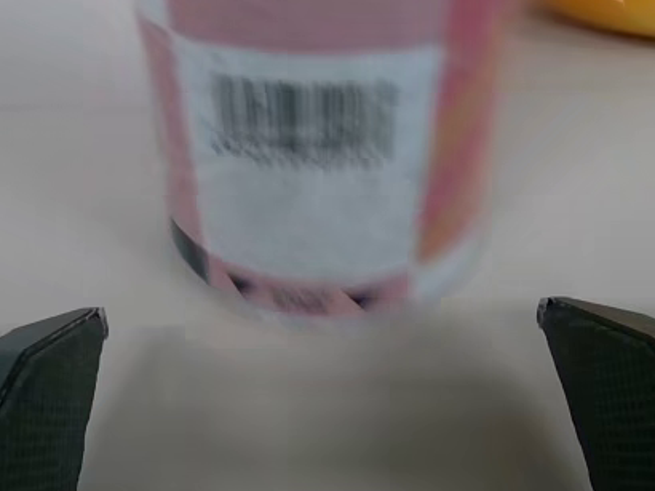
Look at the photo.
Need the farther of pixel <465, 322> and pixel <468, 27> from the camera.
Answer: pixel <465, 322>
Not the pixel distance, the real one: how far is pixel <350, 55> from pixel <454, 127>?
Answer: 2.2cm
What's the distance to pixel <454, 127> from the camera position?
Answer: 9.6cm
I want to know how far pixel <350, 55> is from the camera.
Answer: 8.3cm
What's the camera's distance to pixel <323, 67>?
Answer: 8.6cm
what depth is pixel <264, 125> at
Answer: 9.3cm
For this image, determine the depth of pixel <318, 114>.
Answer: 9.0cm
